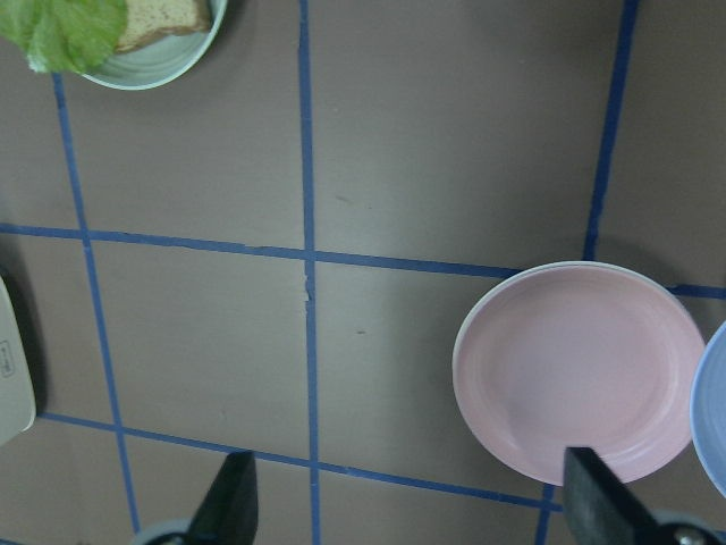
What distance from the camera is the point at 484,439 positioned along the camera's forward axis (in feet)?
1.549

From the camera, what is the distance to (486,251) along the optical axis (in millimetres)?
450

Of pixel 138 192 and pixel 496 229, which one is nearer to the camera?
pixel 496 229

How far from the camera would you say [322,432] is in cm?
55.5

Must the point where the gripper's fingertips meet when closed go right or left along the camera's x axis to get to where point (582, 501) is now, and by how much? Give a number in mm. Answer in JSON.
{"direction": "right", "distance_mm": 43}

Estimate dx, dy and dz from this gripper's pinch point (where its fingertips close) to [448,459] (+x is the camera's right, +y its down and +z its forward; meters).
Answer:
(0.071, 0.129, 0.370)

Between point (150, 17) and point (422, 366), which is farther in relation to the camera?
point (422, 366)

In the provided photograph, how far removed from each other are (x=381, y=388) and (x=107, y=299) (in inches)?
12.04

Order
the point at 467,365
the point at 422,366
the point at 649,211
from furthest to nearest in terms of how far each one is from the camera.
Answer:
the point at 422,366, the point at 467,365, the point at 649,211

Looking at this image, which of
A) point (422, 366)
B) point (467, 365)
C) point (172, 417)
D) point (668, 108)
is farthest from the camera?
point (172, 417)

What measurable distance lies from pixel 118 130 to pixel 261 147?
0.469ft

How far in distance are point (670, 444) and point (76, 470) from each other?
669 mm

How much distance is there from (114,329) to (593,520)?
1.815 feet

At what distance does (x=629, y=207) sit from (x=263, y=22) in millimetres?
328

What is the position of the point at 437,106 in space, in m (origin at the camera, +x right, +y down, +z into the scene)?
(0.057, -0.134, 0.420)

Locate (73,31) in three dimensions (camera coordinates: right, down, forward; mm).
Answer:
(-240, -200, 430)

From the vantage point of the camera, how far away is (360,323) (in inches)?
19.72

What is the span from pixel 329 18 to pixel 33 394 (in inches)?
21.02

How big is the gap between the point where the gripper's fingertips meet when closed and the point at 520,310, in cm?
31.5

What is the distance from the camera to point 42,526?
2.354 ft

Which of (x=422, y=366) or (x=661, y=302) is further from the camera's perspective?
(x=422, y=366)

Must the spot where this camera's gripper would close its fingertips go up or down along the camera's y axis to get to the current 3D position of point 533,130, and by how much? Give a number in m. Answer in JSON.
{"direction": "up", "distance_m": 0.170}

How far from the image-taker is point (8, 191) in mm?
543

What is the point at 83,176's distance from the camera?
51.7 cm

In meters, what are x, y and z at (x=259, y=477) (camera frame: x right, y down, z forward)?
(-0.121, 0.230, 0.596)

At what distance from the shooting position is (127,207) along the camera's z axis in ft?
1.695

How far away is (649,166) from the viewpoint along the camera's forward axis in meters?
0.399
